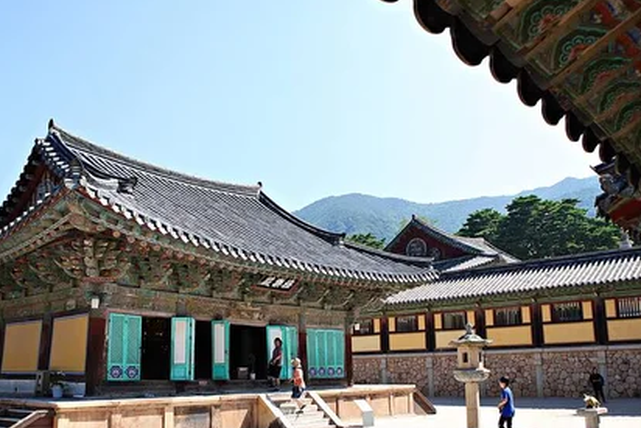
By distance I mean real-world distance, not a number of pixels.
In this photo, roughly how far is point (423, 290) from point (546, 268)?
6.22m

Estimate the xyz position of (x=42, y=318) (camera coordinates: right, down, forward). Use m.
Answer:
(-6.91, 2.59, 14.84)

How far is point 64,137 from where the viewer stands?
17.7m

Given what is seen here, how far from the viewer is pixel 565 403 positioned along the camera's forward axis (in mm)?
24286

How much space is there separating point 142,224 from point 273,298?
641cm

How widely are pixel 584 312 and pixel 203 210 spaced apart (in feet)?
57.6

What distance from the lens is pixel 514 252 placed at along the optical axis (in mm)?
60491

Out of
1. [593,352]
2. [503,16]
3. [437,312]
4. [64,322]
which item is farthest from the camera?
[437,312]

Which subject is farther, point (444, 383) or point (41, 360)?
point (444, 383)

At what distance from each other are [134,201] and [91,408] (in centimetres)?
477

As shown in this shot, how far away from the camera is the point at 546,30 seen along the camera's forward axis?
2.96m

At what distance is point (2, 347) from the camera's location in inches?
643

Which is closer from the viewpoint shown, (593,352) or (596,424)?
(596,424)

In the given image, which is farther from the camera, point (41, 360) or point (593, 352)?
point (593, 352)

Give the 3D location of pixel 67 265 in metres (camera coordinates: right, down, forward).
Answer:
(-5.56, 1.13, 13.19)

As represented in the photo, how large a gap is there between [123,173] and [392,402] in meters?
11.2

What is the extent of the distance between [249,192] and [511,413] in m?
14.1

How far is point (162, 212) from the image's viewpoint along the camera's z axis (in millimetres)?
15680

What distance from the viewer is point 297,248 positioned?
19.4 m

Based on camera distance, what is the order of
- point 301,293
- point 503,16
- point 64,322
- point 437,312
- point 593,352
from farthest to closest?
point 437,312
point 593,352
point 301,293
point 64,322
point 503,16

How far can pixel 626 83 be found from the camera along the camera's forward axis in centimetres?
357

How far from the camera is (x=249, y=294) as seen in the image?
16.8 metres

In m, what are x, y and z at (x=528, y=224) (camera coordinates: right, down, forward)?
(20.13, 1.11, 60.72)
